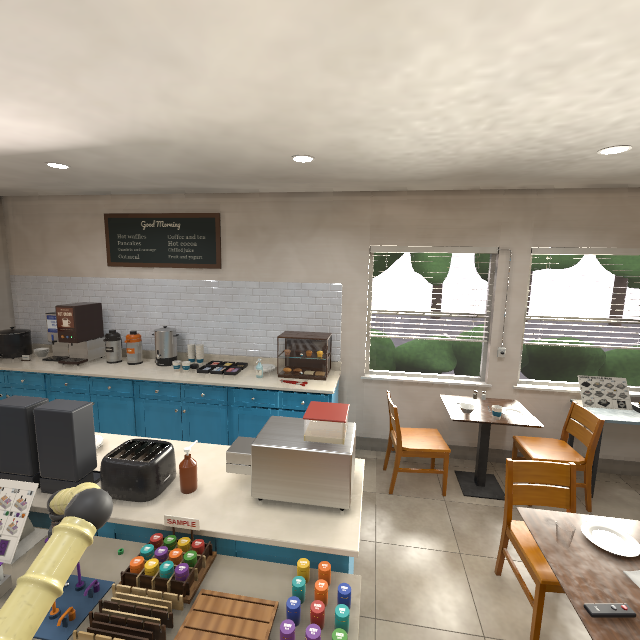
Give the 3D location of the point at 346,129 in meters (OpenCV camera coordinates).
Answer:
(0.148, -1.067, 1.998)

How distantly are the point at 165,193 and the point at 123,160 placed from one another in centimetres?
127.8

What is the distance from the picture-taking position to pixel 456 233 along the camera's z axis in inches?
139.19

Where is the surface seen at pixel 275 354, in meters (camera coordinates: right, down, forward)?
(-0.500, 0.388, 4.009)

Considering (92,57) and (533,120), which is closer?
(92,57)

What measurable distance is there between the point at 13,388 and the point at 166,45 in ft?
13.655

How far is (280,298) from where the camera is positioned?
12.815 feet

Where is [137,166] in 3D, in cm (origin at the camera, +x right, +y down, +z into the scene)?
(-145.6, -122.5, 284.8)

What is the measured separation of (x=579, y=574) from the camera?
1506 millimetres

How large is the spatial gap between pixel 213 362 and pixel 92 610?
9.484 ft

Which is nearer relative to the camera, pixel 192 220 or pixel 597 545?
pixel 597 545

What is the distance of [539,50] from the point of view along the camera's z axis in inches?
49.08

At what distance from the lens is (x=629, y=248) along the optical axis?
3.322 meters

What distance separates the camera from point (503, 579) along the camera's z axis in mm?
2365

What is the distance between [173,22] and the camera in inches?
44.76

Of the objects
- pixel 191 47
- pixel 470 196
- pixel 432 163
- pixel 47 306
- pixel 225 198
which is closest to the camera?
pixel 191 47

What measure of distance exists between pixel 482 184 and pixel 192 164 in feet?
8.227

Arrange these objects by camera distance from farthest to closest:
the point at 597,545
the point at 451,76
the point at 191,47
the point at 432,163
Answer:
the point at 432,163, the point at 597,545, the point at 451,76, the point at 191,47

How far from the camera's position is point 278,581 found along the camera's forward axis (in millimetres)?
1406

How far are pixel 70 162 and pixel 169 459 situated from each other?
2447mm

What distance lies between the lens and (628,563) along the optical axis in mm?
1567

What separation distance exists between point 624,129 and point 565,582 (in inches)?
88.48

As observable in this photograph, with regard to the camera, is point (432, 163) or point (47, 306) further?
point (47, 306)
